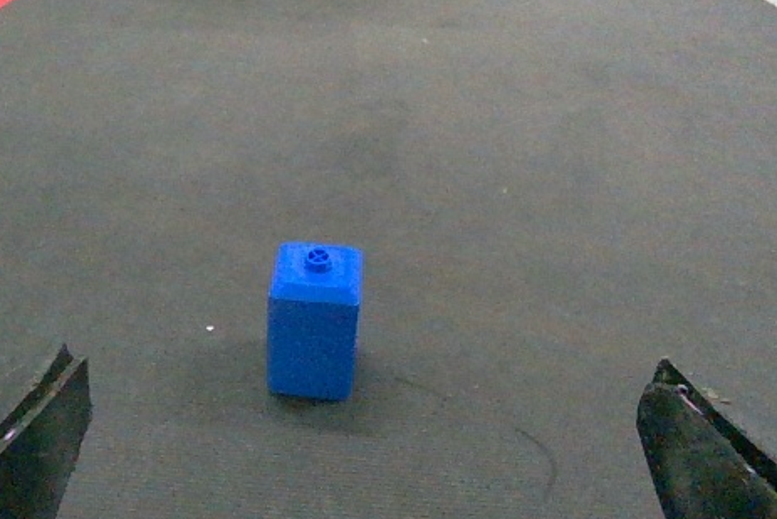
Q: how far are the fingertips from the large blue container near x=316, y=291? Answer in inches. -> Around 9.0 in, I'd say.
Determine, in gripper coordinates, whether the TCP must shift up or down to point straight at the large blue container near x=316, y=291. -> Shift down.
